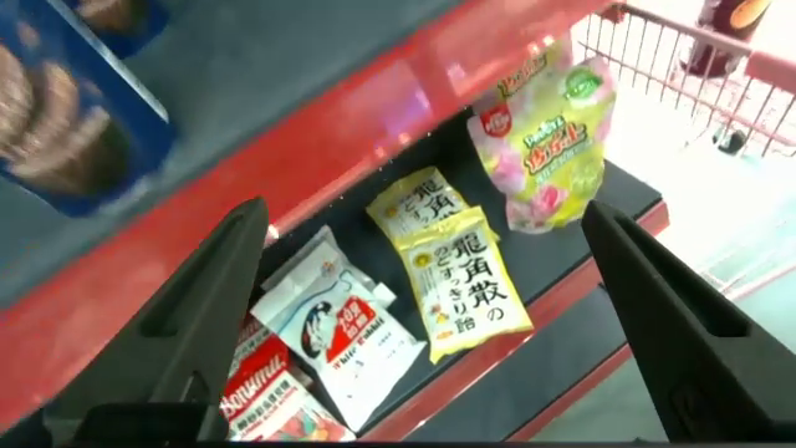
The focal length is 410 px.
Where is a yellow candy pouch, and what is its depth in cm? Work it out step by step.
Pixel: (470, 309)
Edges: (415, 298), (503, 267)
Size in the image = sqrt((503 - 415)^2 + (298 - 267)^2) = 93 px
Real size ≈ 12.3 cm
Distance = focal length * real size / size in the image = 410 * 12.3 / 93 = 54.2 cm
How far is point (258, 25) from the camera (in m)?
0.225
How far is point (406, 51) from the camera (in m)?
0.180
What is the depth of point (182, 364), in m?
0.075
